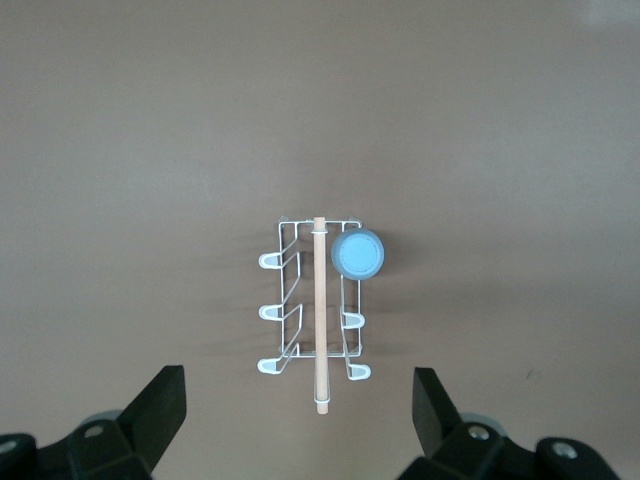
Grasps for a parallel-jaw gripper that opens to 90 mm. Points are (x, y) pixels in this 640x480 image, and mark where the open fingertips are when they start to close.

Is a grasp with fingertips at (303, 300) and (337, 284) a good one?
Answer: Yes

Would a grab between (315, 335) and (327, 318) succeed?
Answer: No

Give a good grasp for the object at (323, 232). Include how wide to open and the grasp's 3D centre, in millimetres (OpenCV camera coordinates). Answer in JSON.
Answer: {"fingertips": [[308, 314], [333, 313]], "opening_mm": 33, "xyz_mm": [-3, 91, 506]}

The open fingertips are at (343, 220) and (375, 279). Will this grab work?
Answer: Yes

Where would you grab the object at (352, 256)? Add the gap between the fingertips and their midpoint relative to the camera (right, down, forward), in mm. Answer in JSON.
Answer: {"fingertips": [[355, 282], [356, 221]], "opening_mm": 81, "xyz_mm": [43, 10, 513]}

